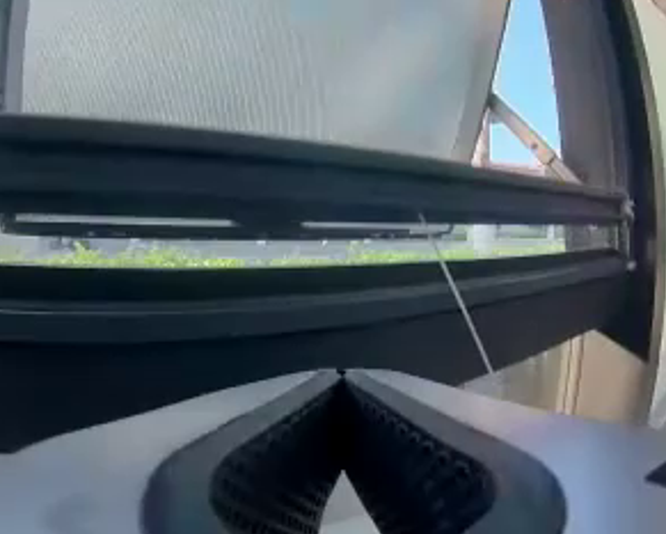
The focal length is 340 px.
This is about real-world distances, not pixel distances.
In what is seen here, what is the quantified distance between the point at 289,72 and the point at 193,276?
416 mm

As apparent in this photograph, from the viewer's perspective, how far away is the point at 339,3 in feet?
1.439

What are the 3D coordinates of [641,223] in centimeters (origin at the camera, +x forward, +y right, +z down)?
(39.4, 43.9, -4.4)

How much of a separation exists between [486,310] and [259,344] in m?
0.180

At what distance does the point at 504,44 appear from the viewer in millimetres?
530

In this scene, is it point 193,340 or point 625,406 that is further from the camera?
point 625,406

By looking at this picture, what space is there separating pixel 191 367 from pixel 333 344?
0.267 ft

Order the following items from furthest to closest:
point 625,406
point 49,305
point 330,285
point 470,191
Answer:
point 625,406, point 470,191, point 330,285, point 49,305

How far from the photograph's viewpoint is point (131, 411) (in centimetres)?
16.7

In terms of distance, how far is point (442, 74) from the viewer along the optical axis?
563 mm

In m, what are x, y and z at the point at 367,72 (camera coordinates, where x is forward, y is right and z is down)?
(0.514, 0.058, -0.322)

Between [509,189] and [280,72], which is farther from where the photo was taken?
[280,72]

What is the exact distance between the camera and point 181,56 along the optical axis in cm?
39.4

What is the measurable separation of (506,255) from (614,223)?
240mm

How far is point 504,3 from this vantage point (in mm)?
494

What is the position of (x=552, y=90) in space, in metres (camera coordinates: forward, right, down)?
(0.485, 0.383, -0.291)

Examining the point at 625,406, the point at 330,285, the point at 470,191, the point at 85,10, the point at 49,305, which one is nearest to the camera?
the point at 49,305

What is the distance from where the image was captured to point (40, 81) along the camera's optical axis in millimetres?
329

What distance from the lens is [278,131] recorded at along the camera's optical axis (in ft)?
1.659

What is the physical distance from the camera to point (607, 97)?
384 mm

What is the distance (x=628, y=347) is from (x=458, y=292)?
0.406 m

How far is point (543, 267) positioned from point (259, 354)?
27.0 cm

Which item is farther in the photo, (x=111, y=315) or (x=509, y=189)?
(x=509, y=189)
